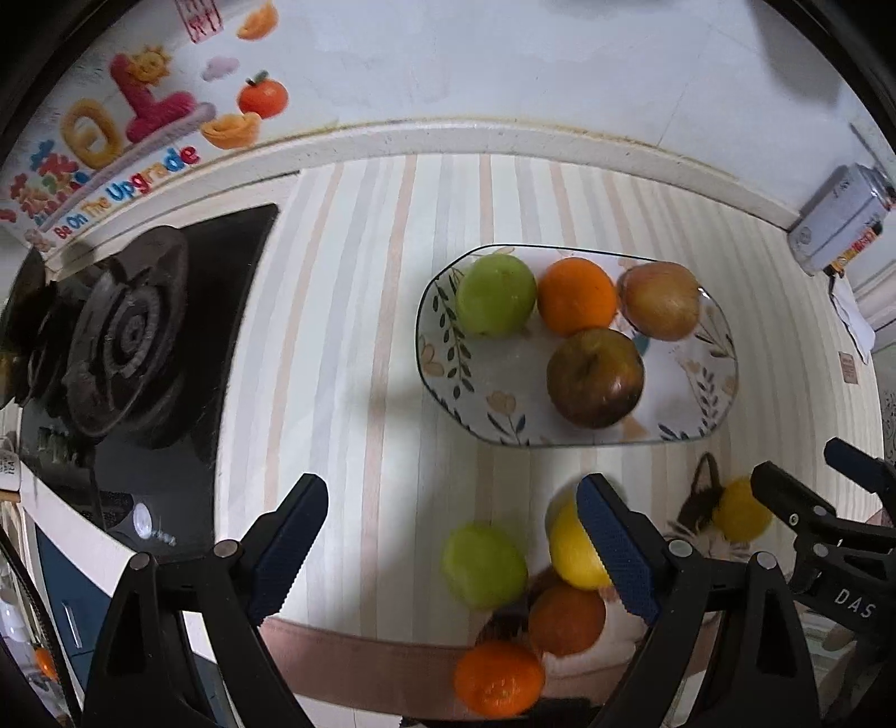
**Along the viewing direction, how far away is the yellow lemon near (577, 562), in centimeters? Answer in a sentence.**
The distance between the lens and the yellow lemon near (577, 562) is 17.0 cm.

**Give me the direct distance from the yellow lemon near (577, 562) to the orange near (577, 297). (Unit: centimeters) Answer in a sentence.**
distance from the yellow lemon near (577, 562) to the orange near (577, 297) is roughly 16.6 cm

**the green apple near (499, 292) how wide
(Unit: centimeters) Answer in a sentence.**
A gripper closing on the green apple near (499, 292) needs an opening of about 5.3 cm.

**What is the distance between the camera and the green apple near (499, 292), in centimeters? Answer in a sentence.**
The distance between the camera and the green apple near (499, 292) comes out to 20.8 cm.

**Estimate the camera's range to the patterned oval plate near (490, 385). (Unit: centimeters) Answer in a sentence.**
The z-distance from the camera to the patterned oval plate near (490, 385) is 24.4 cm.

